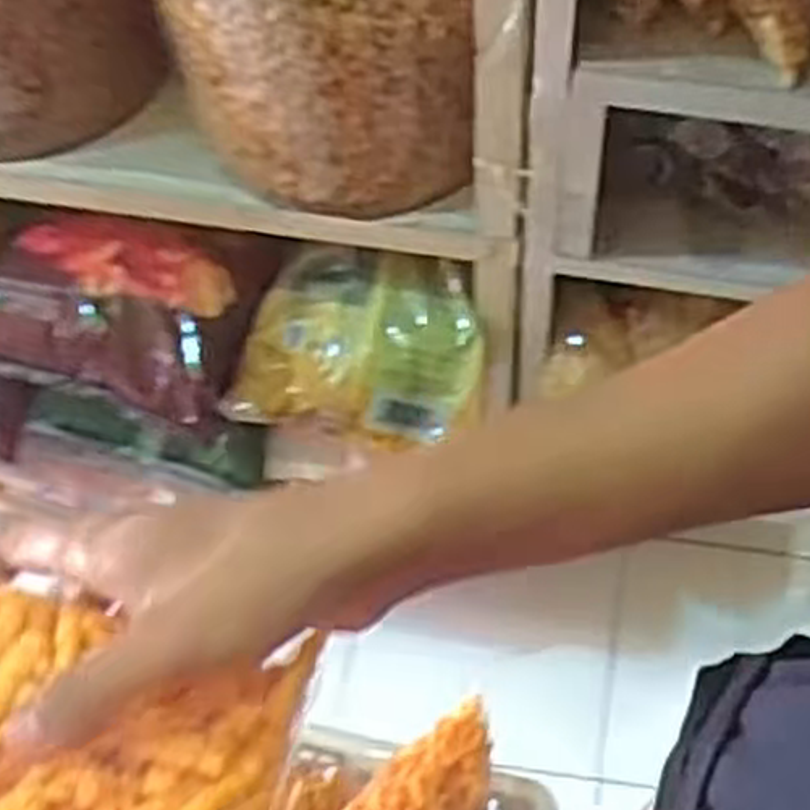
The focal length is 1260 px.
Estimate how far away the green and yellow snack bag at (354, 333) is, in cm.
103.5
